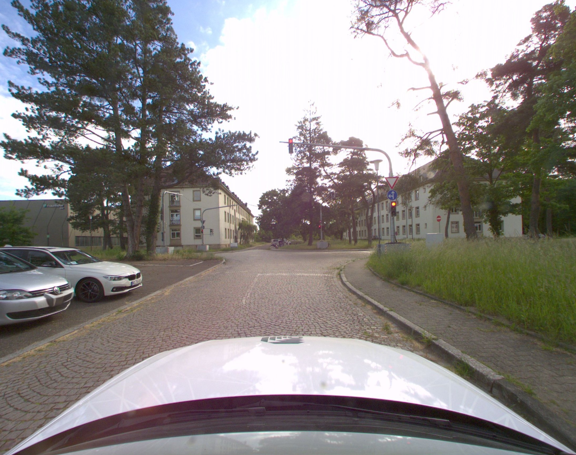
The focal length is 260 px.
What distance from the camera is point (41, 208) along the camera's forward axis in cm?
4656

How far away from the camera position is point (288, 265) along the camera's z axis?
1524cm

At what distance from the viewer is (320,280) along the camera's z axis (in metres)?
9.63

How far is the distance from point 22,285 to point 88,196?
40.5 feet

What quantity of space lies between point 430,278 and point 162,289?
8.19 meters

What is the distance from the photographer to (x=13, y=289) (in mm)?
4503

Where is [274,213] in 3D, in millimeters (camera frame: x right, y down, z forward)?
(-2928, -2987, 54204)

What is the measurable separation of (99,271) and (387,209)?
70784mm

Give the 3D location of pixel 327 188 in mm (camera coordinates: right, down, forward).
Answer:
(5616, -5554, 37861)

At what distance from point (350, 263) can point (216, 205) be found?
121ft

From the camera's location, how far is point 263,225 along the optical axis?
5724 centimetres

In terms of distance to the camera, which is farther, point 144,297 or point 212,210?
point 212,210

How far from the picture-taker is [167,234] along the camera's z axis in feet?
155

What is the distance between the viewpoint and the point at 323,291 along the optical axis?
301 inches

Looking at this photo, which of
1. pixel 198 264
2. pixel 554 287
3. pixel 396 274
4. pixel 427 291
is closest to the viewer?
pixel 554 287

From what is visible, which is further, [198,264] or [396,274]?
[198,264]

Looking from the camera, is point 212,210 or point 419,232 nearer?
point 212,210

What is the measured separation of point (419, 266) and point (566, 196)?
8423 centimetres

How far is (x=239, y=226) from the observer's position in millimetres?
66704

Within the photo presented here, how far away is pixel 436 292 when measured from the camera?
19.6 ft

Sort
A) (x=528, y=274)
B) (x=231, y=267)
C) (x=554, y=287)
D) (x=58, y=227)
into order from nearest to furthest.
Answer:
(x=554, y=287) < (x=528, y=274) < (x=231, y=267) < (x=58, y=227)

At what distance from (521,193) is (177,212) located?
51554 mm

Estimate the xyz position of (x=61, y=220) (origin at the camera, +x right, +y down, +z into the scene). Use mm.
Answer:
(-42548, -1341, 46549)
